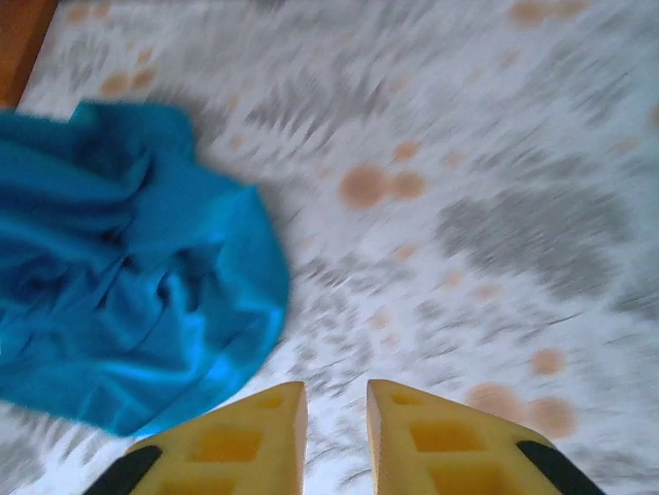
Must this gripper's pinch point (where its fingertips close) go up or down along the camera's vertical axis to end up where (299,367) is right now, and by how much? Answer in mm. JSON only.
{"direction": "down", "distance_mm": 65}

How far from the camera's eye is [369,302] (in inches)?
13.57

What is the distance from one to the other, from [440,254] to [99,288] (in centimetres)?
31.9

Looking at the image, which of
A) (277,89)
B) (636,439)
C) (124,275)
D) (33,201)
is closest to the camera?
(636,439)

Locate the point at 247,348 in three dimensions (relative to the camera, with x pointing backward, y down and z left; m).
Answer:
(-0.335, 0.084, 0.071)

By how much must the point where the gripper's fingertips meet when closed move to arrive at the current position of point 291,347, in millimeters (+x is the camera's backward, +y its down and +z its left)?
(-250, 49, 36)

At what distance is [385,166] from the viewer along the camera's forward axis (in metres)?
0.390

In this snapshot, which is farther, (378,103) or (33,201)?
(378,103)

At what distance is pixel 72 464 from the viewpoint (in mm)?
343

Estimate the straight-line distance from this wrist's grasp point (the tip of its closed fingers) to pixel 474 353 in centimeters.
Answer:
25.0

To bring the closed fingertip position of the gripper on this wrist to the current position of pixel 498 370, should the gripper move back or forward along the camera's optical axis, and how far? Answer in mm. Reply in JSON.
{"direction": "forward", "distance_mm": 212}

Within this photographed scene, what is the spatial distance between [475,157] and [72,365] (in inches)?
16.47

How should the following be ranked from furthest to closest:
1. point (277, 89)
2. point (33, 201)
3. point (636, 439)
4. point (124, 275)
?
point (277, 89) → point (124, 275) → point (33, 201) → point (636, 439)

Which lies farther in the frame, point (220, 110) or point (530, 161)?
point (220, 110)

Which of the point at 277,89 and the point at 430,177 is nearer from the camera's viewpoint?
the point at 430,177

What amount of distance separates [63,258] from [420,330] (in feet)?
1.081

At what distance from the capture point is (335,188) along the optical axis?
39.2 centimetres

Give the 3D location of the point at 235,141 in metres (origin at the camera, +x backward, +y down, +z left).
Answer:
(-0.438, -0.115, 0.106)

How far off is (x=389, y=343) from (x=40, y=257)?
0.326m

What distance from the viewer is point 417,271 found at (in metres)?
0.346

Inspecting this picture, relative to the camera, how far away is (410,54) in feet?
1.427

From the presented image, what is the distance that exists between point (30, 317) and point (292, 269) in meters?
0.261

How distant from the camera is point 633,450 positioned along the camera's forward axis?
27.1 centimetres

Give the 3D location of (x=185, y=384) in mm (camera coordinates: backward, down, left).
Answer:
(-340, 116, 125)

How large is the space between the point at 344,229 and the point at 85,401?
278mm

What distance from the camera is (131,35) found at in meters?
0.543

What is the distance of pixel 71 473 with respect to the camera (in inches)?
13.40
